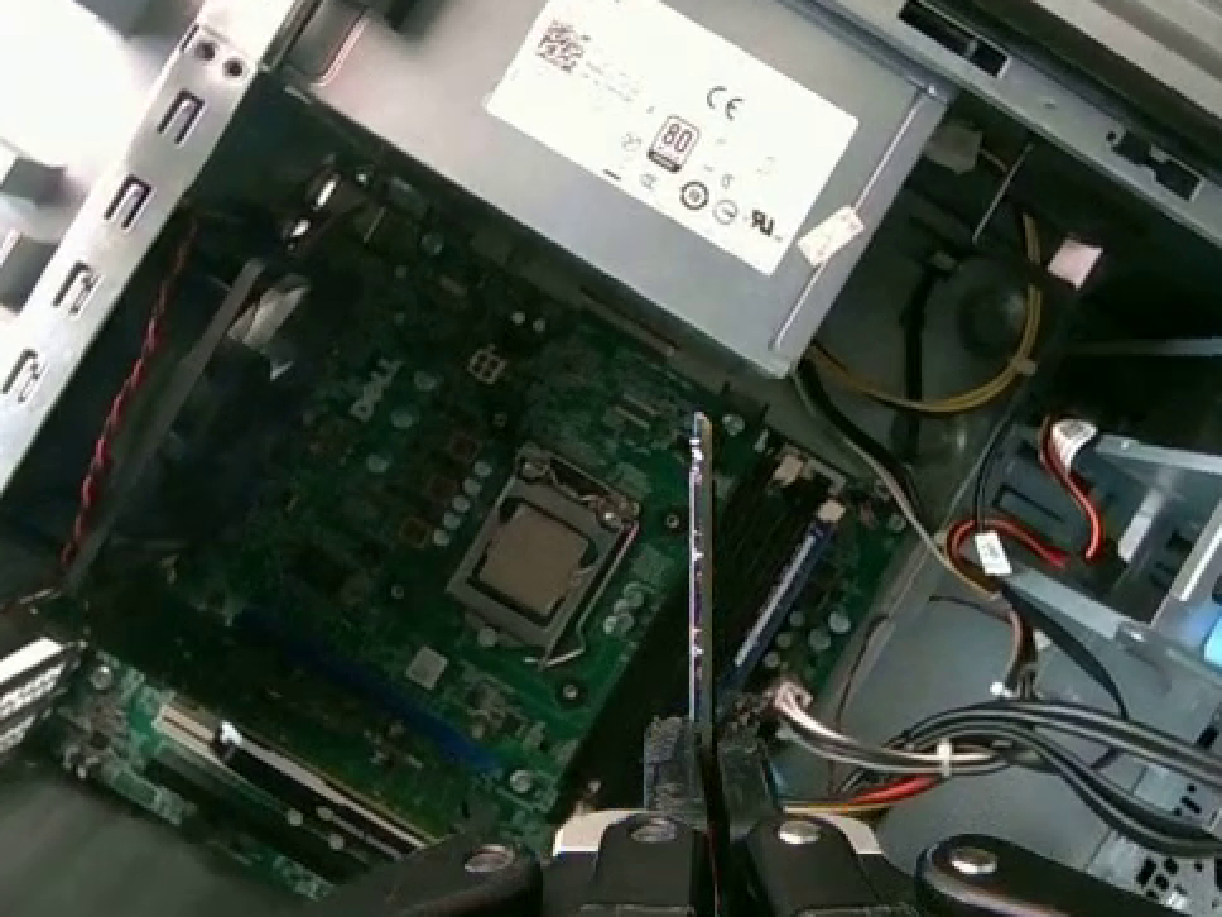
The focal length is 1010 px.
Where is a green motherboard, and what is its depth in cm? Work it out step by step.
Location: (430, 610)
Edge pixels: (352, 797), (644, 345)
Apparent size = √((644 − 352)² + (797 − 345)²) = 538 px
Real size ≈ 18.3 cm
Distance = focal length × real size ÷ apparent size = 1010 × 18.3 ÷ 538 = 34.4 cm
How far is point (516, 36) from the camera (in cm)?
23.4
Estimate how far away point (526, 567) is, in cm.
37.1
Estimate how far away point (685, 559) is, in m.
0.38
